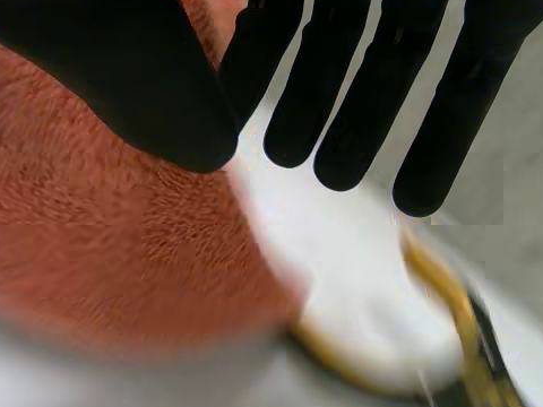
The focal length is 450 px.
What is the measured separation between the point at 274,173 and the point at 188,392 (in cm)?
33.4

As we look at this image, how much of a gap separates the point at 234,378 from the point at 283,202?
0.810 feet

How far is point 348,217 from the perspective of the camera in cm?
52.6

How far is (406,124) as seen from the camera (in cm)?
65.6

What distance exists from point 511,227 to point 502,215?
2.0 cm

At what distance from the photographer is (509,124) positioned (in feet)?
1.885

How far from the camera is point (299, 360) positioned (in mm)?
261

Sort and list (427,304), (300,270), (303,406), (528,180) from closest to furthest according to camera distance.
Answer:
(303,406) → (300,270) → (427,304) → (528,180)

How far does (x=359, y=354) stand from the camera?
29.7 cm

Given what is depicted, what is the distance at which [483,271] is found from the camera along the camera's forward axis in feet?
1.962

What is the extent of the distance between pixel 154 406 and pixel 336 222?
32.5cm

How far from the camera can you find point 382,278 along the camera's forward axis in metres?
0.425

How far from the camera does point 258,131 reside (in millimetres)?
631

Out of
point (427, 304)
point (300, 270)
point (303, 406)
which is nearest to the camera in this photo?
point (303, 406)

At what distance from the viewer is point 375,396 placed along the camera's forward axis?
0.886 ft

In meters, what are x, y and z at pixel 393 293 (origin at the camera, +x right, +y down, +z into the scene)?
(0.112, 0.083, 0.409)

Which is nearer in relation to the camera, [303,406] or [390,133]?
[303,406]

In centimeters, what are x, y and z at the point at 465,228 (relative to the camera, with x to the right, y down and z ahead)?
(26.9, 3.5, 61.1)

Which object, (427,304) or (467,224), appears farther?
(467,224)

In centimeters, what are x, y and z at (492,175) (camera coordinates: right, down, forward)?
(29.7, -3.7, 58.8)

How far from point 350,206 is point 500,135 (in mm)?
225

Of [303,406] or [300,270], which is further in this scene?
[300,270]

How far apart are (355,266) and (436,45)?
38.5 cm
